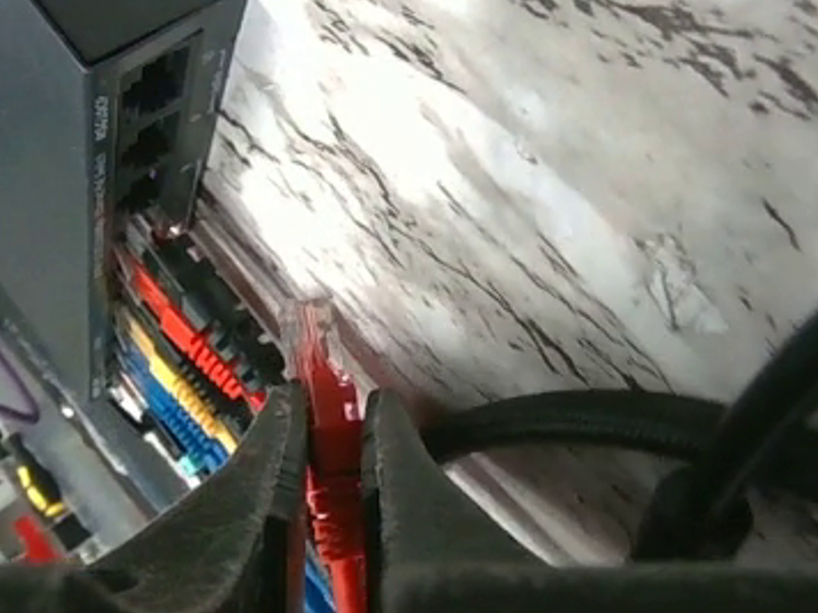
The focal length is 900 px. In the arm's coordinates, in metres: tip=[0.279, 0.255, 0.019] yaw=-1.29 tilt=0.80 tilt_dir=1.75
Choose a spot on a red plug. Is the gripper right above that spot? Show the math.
Red plug: pixel (336, 425)
Where the gripper would land: (387, 378)
Gap right in the image ≈ 0.004 m
Gap up in the image ≈ 0.005 m (measured parallel to the ground, though from here the point appears below the landing spot)
Image right, in the arm's axes = (cos(yaw), sin(yaw)) = (cos(-1.29), sin(-1.29)) = (0.277, -0.961)
Image up, in the arm's axes = (-sin(yaw), cos(yaw)) = (0.961, 0.277)
Move = gap right · image right + gap up · image up = 0.004 · (0.277, -0.961) + 0.005 · (0.961, 0.277) = (0.006, -0.002) m
New position = tip + move = (0.279, 0.255) + (0.006, -0.002) = (0.285, 0.253) m
Length of the move = √(0.006² + (-0.002)²) = 0.006 m
Lined up (within 0.02 m)? 0.006 < 0.02, so yes
